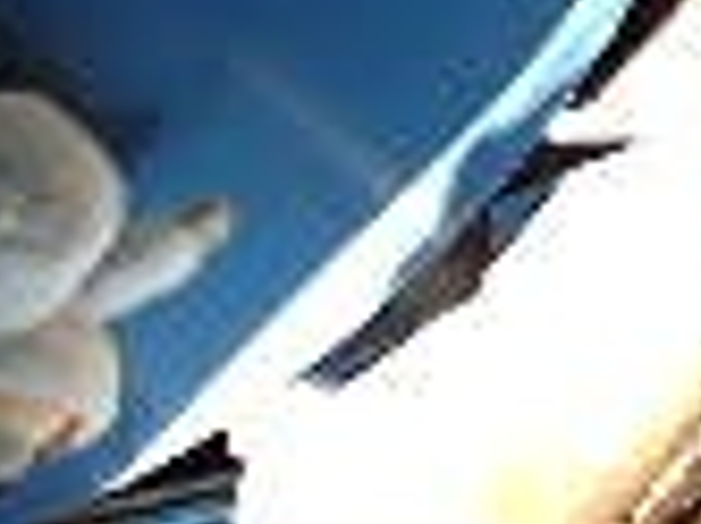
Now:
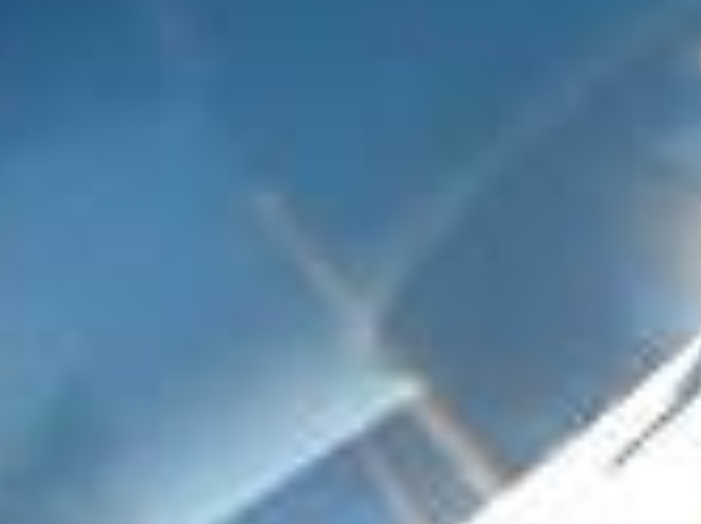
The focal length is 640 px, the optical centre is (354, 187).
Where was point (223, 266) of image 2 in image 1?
out of view
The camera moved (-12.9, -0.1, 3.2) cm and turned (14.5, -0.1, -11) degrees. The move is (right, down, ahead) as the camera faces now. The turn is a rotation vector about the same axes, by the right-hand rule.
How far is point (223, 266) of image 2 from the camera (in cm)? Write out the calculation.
Same point in image 1: out of view, so can't triangulate
Estimated depth ≈ 16.6 cm
